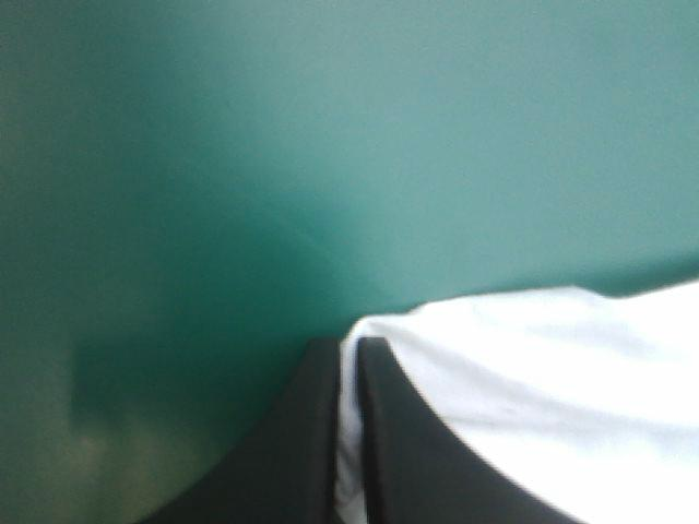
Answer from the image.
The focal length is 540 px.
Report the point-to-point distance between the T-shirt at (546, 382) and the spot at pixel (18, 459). 11.1 cm
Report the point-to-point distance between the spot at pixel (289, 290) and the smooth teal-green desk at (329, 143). 3.3 cm
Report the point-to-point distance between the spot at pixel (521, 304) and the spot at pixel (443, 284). 1.8 cm
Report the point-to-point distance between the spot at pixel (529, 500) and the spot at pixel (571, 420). 6.5 cm
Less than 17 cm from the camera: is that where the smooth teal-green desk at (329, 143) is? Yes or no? yes
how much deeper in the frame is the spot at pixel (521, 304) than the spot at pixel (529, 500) 5.7 cm
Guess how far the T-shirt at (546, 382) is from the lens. 11.8 cm
